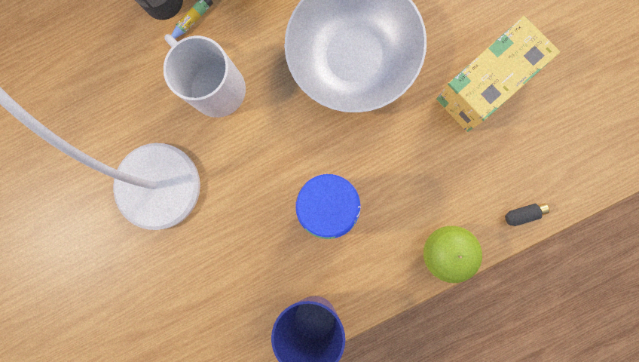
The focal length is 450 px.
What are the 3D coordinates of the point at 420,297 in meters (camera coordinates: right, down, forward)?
(0.138, 0.159, 0.607)

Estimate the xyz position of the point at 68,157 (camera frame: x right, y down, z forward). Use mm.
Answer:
(-367, -35, 654)

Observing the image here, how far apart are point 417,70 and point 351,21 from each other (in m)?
0.13

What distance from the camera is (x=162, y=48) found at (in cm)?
65.8

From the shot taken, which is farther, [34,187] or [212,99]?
[34,187]

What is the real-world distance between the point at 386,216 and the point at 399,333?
71.3 cm

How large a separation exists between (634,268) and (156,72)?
4.167ft

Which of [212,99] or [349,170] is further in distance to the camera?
[349,170]

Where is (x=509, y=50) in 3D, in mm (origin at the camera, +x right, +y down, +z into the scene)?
(233, -160, 547)

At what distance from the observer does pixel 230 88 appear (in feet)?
1.89

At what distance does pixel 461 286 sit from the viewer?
1.22 metres

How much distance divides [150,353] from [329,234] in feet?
1.09

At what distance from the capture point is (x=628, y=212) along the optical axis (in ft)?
3.95

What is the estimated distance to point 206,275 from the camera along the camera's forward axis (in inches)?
24.71

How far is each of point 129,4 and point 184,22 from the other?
9.9cm

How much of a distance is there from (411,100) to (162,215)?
0.38 meters

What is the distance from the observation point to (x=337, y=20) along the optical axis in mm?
637

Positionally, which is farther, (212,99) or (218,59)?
(218,59)

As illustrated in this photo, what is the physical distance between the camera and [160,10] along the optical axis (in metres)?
0.63

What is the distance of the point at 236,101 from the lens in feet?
2.04

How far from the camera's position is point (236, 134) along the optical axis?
0.64 metres
